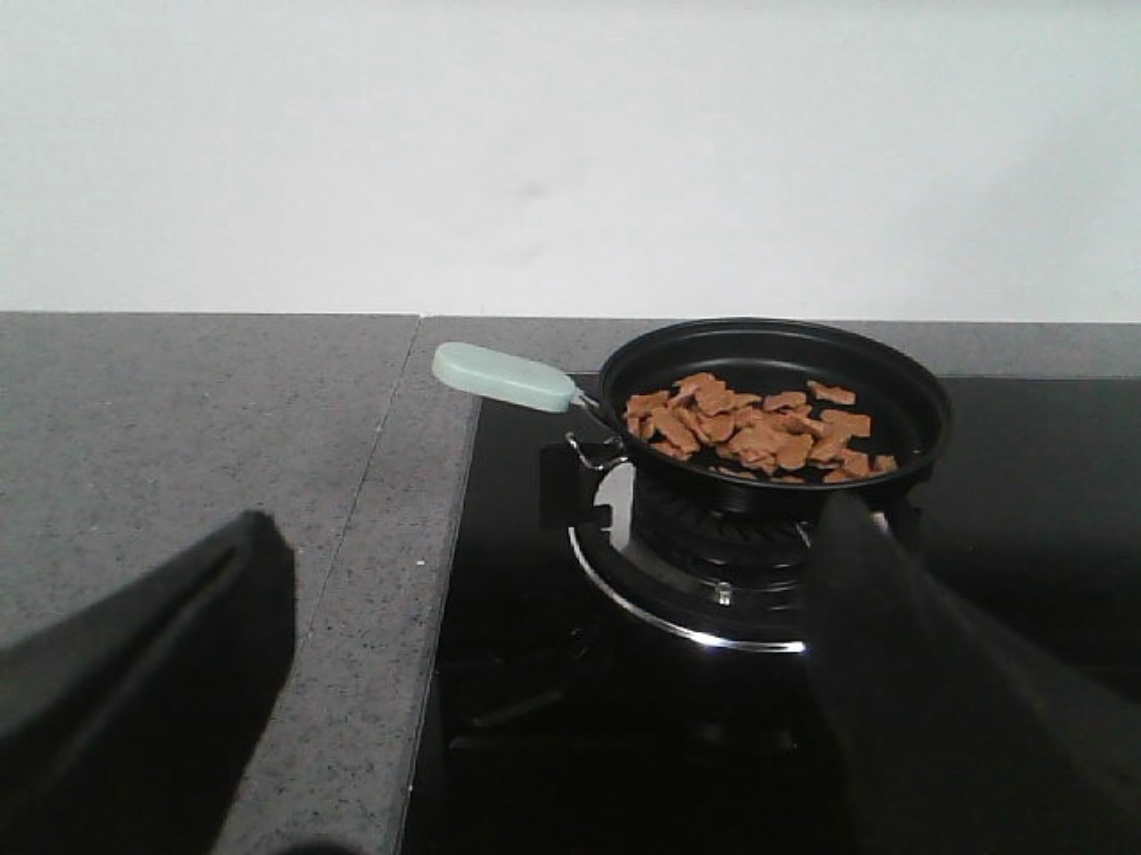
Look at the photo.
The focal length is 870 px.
Q: Does the grey counter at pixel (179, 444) or the black frying pan sit farther from the camera? Answer in a sentence.
A: Checking the grey counter against the black frying pan, the farther from the camera turns out to be the grey counter.
Q: What would a ruler say the pale green handle is, lengthwise? Answer in a sentence.
A: The overall length of the pale green handle works out to 67 mm.
Q: Judging from the image, how far is the pale green handle at pixel (505, 376) from the meat at pixel (760, 424)? Answer in a sentence.
A: The Euclidean distance from the pale green handle to the meat measures 128 mm.
Q: distance from camera to the meat? Answer in a sentence.
A: The meat sits 422 mm from the camera.
Q: Tell me the distance between the grey counter and the black frying pan at pixel (902, 403). Answer in a sentence.
A: The distance from the grey counter to the black frying pan is 419 mm.
Q: How much distance separates the camera from the pale green handle? Answer in a sentence.
A: The estimated depth of the pale green handle from the camera is 382 mm.
